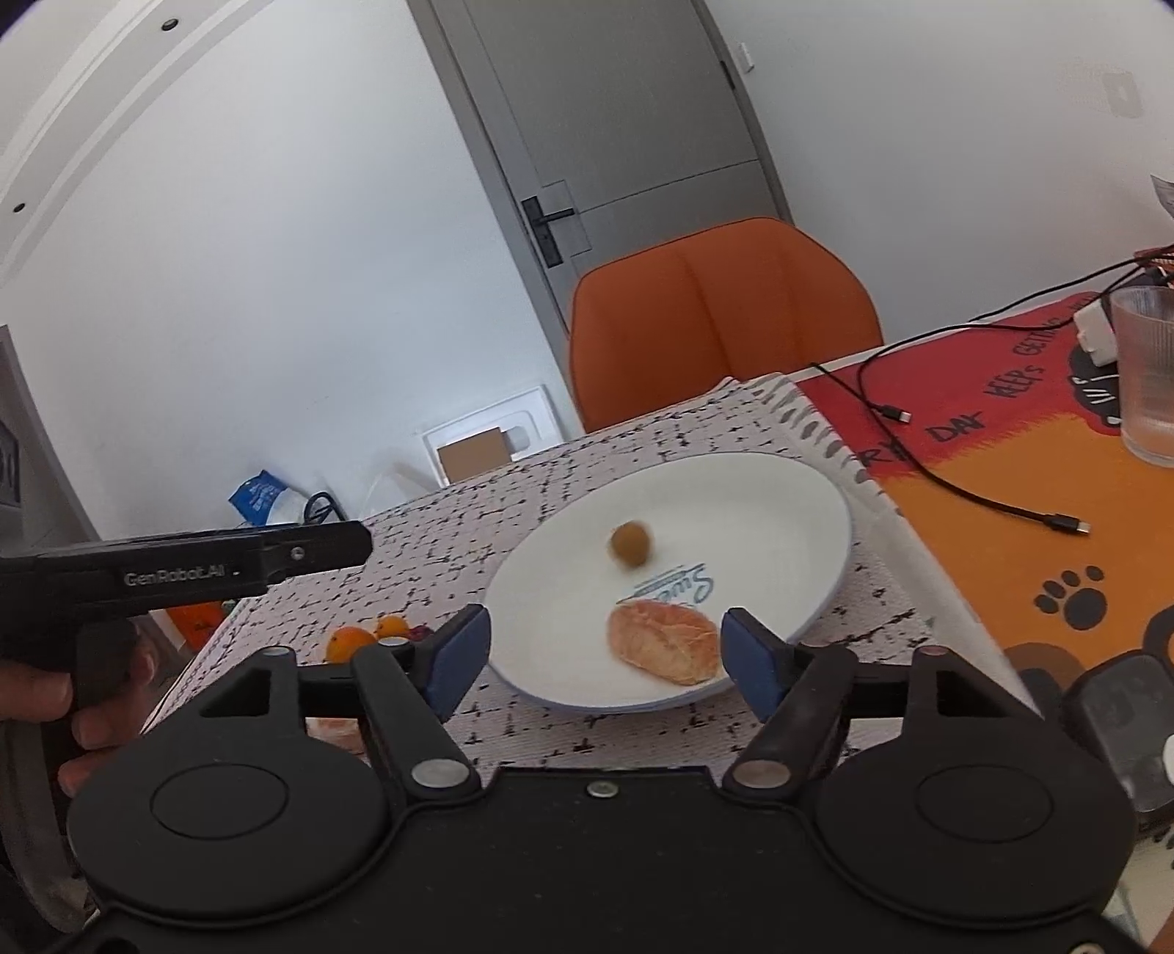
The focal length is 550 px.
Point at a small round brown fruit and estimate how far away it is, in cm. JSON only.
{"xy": [629, 544], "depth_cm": 33.5}
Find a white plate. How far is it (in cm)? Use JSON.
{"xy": [771, 507], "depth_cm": 31.4}
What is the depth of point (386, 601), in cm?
42.1
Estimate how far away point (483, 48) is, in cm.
130.6
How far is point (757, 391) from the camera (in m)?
0.533
